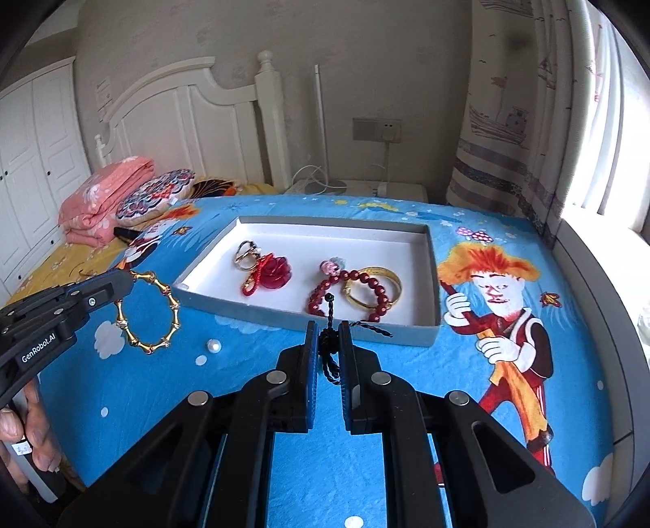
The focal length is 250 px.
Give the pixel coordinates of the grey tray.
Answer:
(304,317)

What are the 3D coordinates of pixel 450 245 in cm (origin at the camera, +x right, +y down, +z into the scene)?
(17.9, -3.3, 33.3)

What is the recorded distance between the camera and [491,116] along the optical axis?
0.420 meters

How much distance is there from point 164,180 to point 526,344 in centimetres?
113.6

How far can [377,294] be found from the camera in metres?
0.254

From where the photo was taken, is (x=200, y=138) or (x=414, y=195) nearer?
(x=414, y=195)

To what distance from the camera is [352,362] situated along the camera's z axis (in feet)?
0.275

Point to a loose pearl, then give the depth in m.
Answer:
(213, 346), 0.224 m

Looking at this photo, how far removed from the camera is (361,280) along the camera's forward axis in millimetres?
271

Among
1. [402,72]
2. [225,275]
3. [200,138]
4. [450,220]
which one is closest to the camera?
[225,275]

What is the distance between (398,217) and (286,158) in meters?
0.709

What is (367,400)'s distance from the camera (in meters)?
0.070

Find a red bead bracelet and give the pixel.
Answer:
(345, 291)

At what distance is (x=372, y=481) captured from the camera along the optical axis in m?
0.131

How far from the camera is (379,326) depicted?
0.207m

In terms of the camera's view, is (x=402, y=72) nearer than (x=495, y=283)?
No

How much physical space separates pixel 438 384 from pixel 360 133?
88.4 centimetres

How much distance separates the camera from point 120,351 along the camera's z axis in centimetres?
22.6

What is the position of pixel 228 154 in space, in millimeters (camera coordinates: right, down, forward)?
(-438, -504, 970)

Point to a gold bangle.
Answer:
[397, 282]

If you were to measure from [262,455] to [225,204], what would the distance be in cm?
50.9
